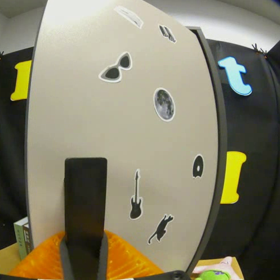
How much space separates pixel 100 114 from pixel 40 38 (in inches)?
3.78

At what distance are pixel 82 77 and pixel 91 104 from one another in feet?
0.093

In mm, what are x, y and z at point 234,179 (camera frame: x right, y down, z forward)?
(481, 199, 814)

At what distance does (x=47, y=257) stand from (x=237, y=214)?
100.0 cm

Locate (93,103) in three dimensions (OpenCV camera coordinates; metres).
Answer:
(-0.038, -0.036, 0.152)

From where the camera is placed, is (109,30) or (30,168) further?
(109,30)

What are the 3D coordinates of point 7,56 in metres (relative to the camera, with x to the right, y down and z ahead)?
(-0.774, -0.652, 0.834)

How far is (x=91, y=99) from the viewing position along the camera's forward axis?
0.151 m

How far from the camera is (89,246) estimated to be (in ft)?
0.365

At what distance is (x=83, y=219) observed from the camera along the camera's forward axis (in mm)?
113

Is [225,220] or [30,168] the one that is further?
[225,220]

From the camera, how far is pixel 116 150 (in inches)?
6.51

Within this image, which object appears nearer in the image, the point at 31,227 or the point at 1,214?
the point at 31,227

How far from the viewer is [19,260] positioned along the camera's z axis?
0.475 metres

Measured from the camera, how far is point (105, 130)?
159 mm

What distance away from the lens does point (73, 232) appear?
10.7 centimetres

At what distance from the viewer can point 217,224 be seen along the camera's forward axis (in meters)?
0.802

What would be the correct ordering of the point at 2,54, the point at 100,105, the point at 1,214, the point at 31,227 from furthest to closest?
1. the point at 2,54
2. the point at 1,214
3. the point at 100,105
4. the point at 31,227

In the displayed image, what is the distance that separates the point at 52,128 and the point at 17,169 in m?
0.865

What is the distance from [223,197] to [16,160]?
1.070 meters

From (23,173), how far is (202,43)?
958mm

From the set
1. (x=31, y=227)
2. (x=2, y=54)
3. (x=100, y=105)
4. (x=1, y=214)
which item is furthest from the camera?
(x=2, y=54)

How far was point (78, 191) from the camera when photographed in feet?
0.372
